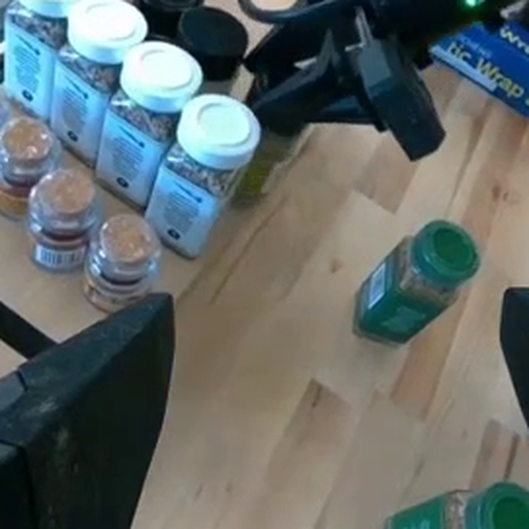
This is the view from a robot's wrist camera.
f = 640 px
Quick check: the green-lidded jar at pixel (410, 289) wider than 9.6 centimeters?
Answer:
No
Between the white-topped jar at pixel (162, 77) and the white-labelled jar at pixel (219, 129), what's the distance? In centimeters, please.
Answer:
4.5
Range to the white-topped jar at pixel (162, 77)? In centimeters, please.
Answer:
35.3
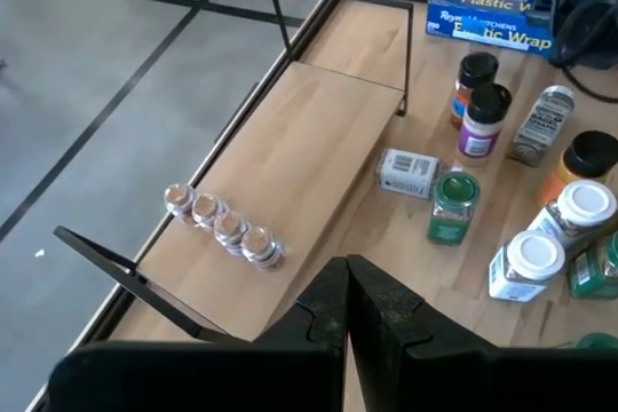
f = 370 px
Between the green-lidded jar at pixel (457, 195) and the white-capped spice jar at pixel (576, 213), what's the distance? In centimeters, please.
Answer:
10.8
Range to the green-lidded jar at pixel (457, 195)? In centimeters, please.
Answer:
38.0
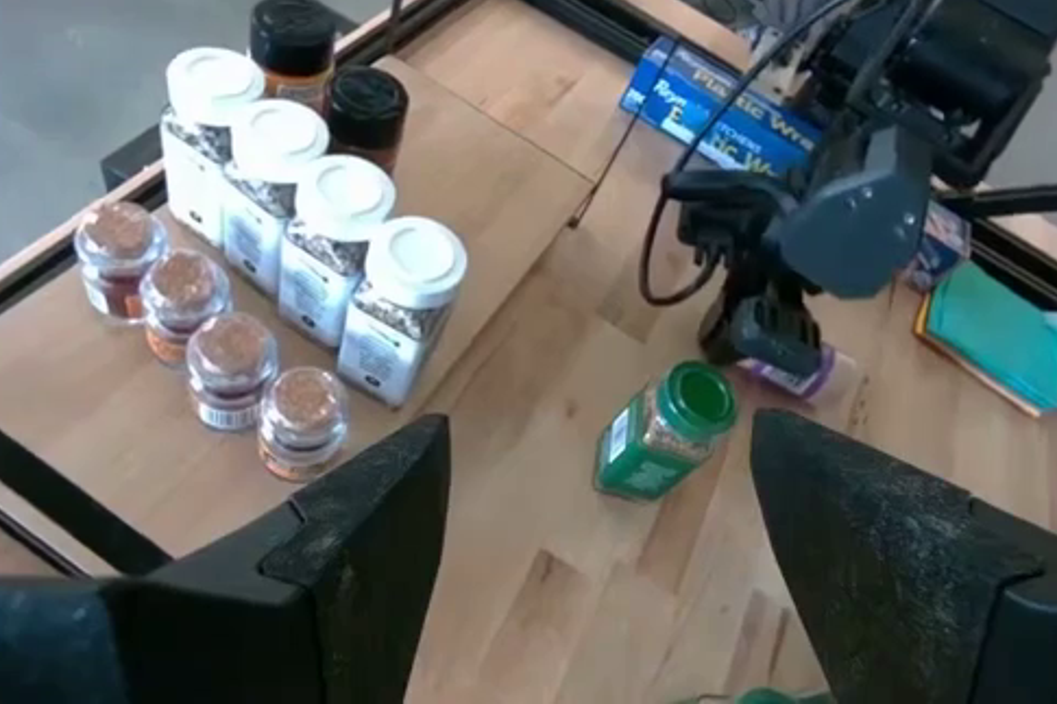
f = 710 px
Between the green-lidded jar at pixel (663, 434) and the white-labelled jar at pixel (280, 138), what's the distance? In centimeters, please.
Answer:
24.9
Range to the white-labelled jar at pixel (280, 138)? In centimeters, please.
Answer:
33.2
